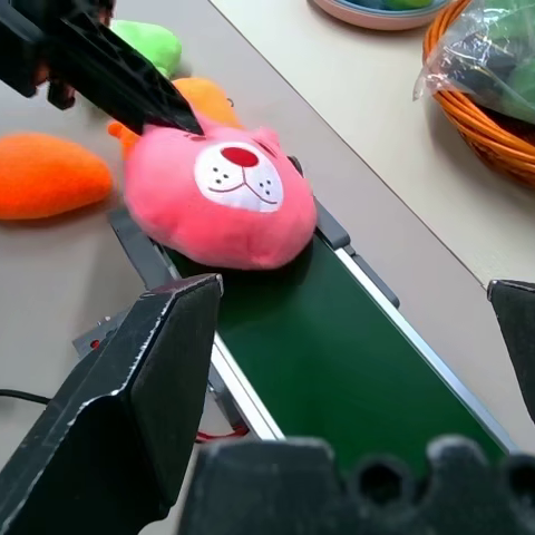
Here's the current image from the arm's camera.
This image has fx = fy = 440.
If the plush @ (217, 195) slid steadily leftward across the picture while the toy @ (32, 175) stayed put, would their side-to-side gap shrink at first?
Yes.

Asked which side of the plush @ (217, 195) the toy @ (32, 175) is on, which answer would be the truth, right or left?
Left.

Should the photographer's focus distance for the toy @ (32, 175) be set farther or nearer compared with that for the plush @ (217, 195)?
Farther.

